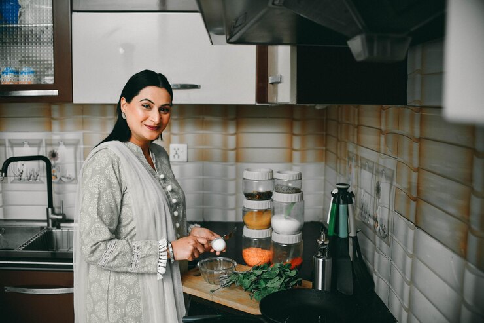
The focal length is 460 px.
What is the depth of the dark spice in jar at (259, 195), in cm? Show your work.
Edge pixels: (244, 196), (272, 195)
Real size ≈ 11.3 cm
Size in pixels = √((272 - 244)² + (196 - 195)²) = 28 px
Distance from the camera = focal length × real size / size in pixels = 460 × 11.3 / 28 = 185.6 cm
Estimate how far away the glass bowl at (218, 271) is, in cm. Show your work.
Edge pixels: (197, 265), (236, 265)
Real size ≈ 14.5 cm
Size in pixels = 236 - 197 = 39 px
Distance from the camera = focal length × real size / size in pixels = 460 × 14.5 / 39 = 171.0 cm
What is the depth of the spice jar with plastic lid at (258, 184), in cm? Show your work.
Edge pixels: (258, 168), (258, 200)
Real size ≈ 13.3 cm
Size in pixels = 200 - 168 = 32 px
Distance from the camera = focal length × real size / size in pixels = 460 × 13.3 / 32 = 191.2 cm
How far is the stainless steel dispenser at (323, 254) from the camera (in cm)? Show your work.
Edge pixels: (323, 226), (321, 290)
Real size ≈ 19.7 cm
Size in pixels = √((323 - 321)² + (290 - 226)²) = 64 px
Distance from the camera = focal length × real size / size in pixels = 460 × 19.7 / 64 = 141.6 cm
